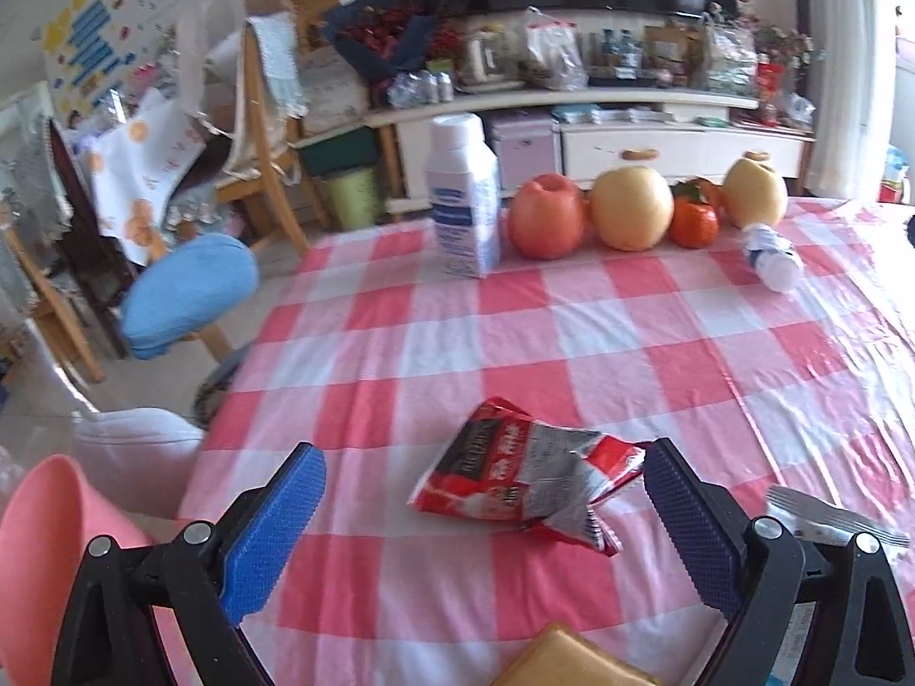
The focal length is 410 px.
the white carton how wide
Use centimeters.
Probably around 5.7 centimetres.
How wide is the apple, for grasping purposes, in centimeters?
Around 6.9 centimetres, I'd say.
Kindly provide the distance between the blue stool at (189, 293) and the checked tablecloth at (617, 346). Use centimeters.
I get 60.8 centimetres.
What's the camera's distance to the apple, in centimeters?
I'd estimate 32.5 centimetres.
